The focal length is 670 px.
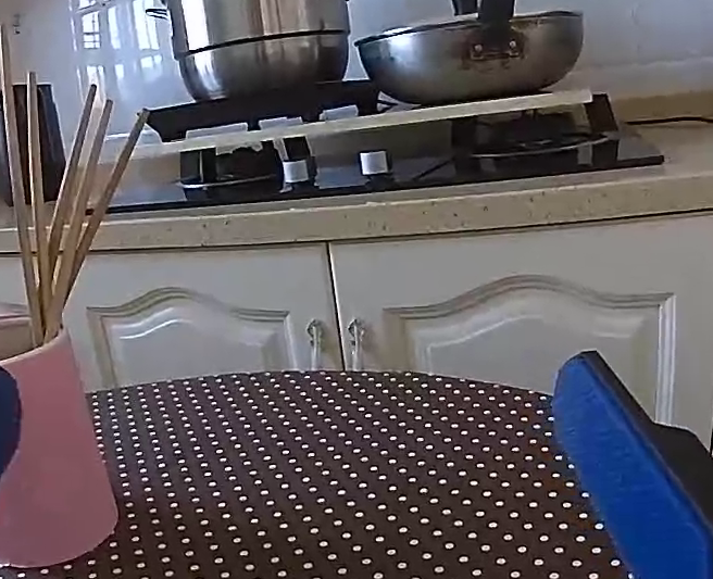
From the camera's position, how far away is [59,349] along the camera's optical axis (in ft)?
0.949

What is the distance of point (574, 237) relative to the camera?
2.046 feet

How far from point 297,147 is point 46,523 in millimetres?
628

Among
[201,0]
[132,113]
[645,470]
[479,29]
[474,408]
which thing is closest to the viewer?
[645,470]

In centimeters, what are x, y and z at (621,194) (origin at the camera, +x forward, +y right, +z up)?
(59.5, 25.0, 8.1)

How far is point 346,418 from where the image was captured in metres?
0.426

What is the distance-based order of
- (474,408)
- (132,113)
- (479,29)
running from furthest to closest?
(132,113) > (479,29) > (474,408)

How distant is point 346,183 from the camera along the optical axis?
78.5cm

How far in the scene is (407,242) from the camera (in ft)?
2.223

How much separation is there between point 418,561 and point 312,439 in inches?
5.42

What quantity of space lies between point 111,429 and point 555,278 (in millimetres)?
430

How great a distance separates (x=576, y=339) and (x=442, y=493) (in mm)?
373

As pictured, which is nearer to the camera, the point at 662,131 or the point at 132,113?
the point at 662,131

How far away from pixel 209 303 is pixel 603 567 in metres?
0.604

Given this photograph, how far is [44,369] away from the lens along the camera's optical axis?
0.280 meters

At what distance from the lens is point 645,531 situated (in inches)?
3.52

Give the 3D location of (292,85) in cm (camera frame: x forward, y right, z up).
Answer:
(90.9, -8.8, 28.6)

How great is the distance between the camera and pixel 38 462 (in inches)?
10.94

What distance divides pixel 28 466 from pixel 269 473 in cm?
13.9

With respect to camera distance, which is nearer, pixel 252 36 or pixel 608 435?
pixel 608 435

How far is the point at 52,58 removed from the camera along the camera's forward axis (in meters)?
1.440

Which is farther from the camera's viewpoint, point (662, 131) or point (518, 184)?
point (662, 131)

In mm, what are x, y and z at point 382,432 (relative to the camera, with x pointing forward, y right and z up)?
(403, 16, -87)
